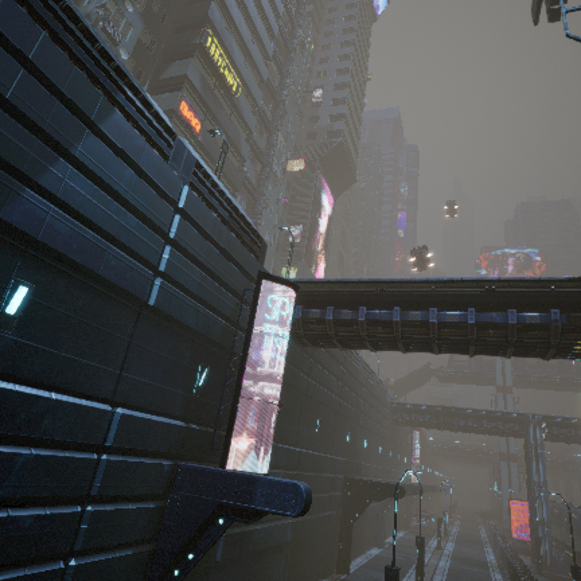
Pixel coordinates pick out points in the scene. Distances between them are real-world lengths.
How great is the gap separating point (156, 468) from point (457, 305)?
1122cm

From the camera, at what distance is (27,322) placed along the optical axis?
8.00 meters

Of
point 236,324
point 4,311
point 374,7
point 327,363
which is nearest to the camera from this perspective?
point 4,311

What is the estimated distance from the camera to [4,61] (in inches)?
284

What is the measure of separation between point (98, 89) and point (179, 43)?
77.3 feet

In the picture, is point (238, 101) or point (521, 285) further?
point (238, 101)

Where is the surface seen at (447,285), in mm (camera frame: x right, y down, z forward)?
(5963, -217, 16042)

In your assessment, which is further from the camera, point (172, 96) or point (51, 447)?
point (172, 96)

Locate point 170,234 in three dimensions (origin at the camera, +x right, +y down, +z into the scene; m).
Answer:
(-3.13, -1.50, 11.38)

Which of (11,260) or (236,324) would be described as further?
(236,324)

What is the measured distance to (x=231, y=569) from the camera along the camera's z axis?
14861 millimetres

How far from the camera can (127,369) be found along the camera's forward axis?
33.7 feet

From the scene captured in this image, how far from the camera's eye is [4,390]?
24.4 feet

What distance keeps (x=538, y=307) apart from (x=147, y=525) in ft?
44.7

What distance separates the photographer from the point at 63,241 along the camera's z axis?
837 cm

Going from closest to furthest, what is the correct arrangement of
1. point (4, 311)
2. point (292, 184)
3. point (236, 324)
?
point (4, 311)
point (236, 324)
point (292, 184)

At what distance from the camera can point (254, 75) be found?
3718 cm

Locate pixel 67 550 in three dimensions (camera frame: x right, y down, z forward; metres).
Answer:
(-4.19, 4.89, 8.69)

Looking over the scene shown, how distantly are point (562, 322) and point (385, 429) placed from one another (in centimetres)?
2946

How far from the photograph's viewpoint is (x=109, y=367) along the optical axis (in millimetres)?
9788

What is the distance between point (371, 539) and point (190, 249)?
107 feet

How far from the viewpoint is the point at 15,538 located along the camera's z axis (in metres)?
7.72

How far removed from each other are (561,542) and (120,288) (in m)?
45.7
